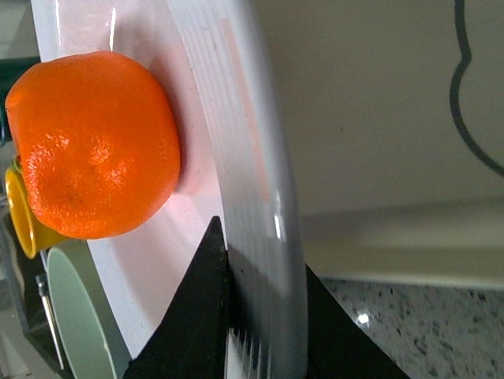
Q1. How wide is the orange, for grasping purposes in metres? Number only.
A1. 0.054

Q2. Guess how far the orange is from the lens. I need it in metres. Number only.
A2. 0.134

